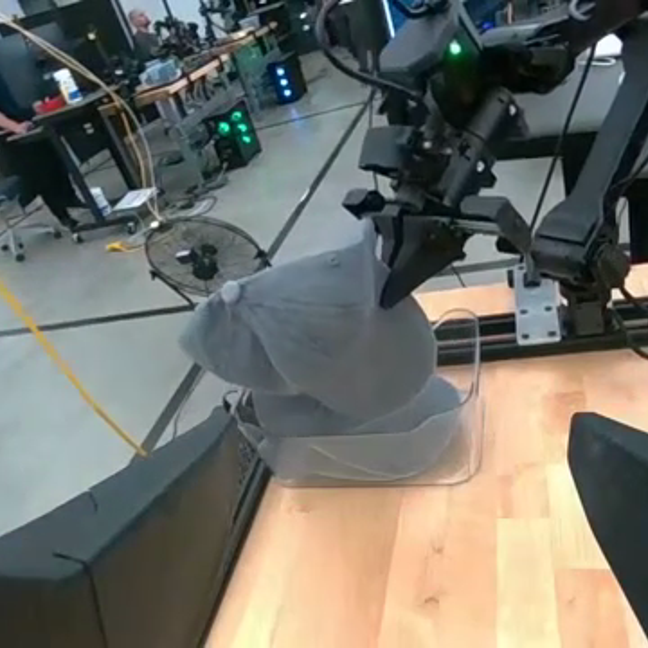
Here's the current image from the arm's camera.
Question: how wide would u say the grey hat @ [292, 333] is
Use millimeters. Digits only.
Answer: 179

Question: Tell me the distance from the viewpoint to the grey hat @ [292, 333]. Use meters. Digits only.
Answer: 0.498

